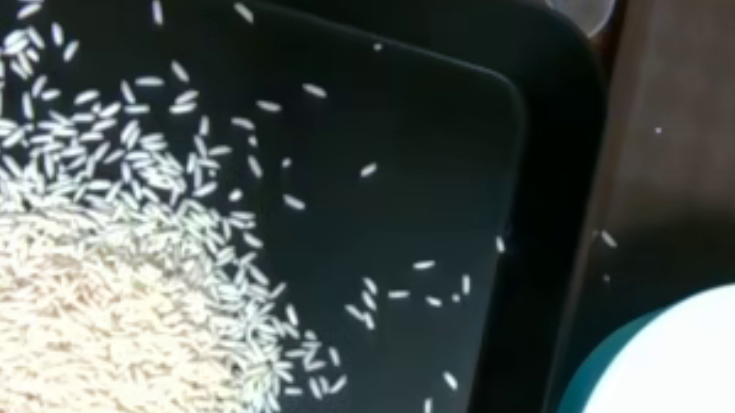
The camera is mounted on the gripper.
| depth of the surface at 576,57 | 22.6 centimetres |
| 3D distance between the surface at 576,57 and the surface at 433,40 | 4.6 centimetres |
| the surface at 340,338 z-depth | 24.7 centimetres |
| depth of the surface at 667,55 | 26.7 centimetres |
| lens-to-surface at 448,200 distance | 25.4 centimetres |
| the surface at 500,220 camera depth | 25.6 centimetres |
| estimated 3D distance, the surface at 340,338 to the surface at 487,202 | 6.3 centimetres |
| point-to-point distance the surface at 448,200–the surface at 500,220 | 1.8 centimetres |
